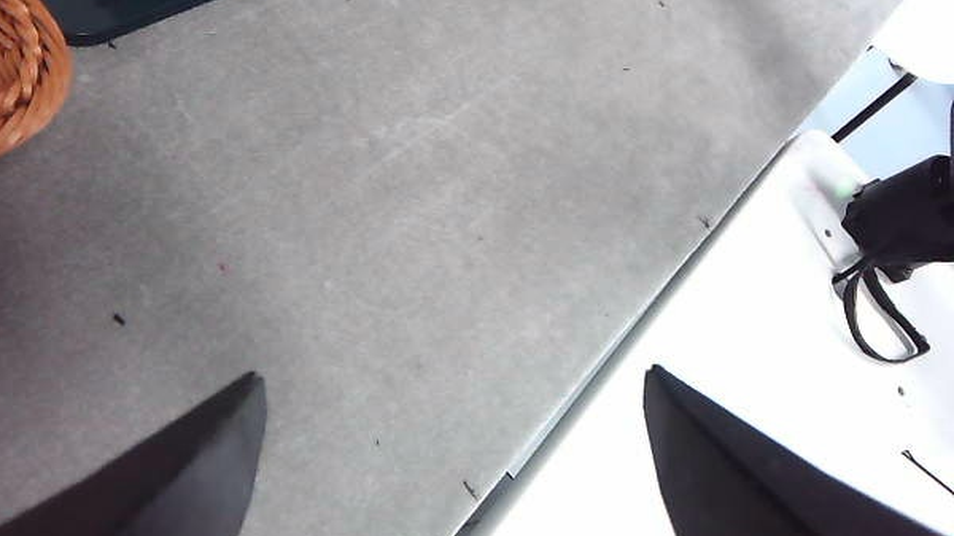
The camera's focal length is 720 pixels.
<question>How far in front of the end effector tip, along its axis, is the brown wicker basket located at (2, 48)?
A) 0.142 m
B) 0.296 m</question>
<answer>A)</answer>
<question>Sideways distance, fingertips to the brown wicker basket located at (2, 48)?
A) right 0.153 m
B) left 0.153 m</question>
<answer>B)</answer>
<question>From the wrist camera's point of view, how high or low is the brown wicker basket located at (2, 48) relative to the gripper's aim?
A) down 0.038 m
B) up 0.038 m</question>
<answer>B)</answer>
